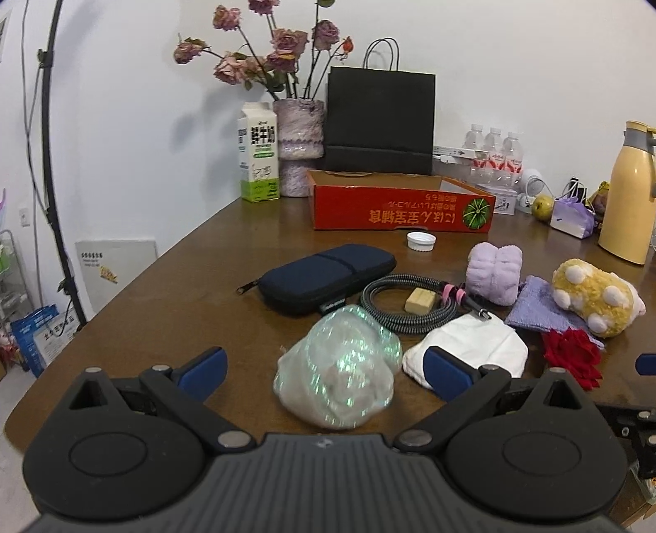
(1) Is the white folded cloth near (472, 345) further back in the scene than the wooden table near (170, 295)? Reply YES or NO.
Solution: NO
(2) Judging by depth only, is the spot at (299, 329) nearer to the viewer than the red cardboard box near (400, 208)? Reply YES or NO.
Solution: YES
(3) distance the white folded cloth near (472, 345) and the red cardboard box near (400, 208)
Answer in a sentence.
Solution: A straight line from the white folded cloth near (472, 345) to the red cardboard box near (400, 208) would be 31.3 cm long.
(4) Where along the depth axis is the spot at (189, 452), counting from the camera? Tell me briefly.
Solution: The depth of the spot at (189, 452) is 5.0 cm.
(5) Judging by depth only, is the spot at (213, 407) nearer to the viewer than the spot at (511, 140)? Reply YES or NO.
Solution: YES
(6) What depth would a depth sensor at the camera report for the spot at (471, 422)? Answer in a sentence.
Solution: The range from the camera to the spot at (471, 422) is 6.7 cm.
(7) Would the spot at (562, 106) be farther from the viewpoint than the spot at (288, 321)? Reply YES or NO.
Solution: YES
